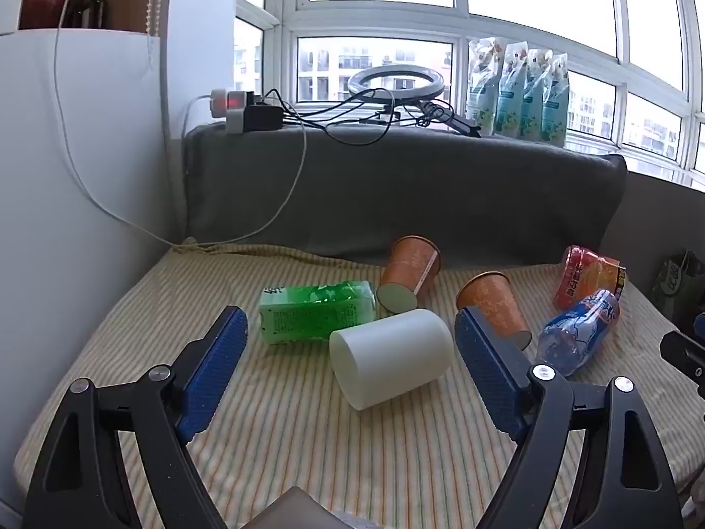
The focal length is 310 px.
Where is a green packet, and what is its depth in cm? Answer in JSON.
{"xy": [294, 312], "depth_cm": 29.3}
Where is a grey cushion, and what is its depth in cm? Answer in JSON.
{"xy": [498, 201], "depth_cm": 47.7}
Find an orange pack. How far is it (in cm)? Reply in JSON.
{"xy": [588, 272], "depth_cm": 31.6}
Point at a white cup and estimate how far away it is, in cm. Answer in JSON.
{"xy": [383, 358], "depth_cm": 22.5}
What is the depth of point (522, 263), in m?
0.511
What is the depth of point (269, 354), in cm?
30.0
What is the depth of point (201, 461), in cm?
17.4
